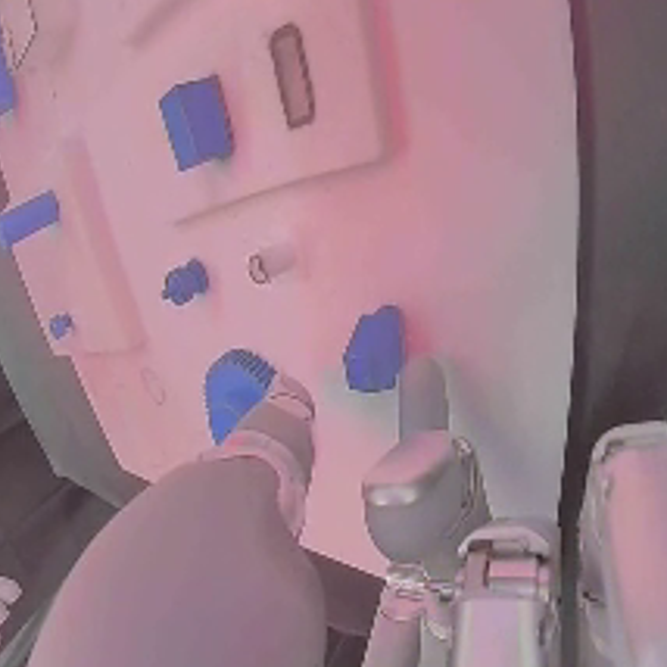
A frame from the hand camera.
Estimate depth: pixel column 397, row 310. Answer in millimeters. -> 144
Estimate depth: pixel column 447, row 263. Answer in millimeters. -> 129
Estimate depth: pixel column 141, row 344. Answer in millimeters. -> 261
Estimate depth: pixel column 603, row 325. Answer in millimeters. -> 112
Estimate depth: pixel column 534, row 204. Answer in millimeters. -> 108
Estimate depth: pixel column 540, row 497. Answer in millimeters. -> 136
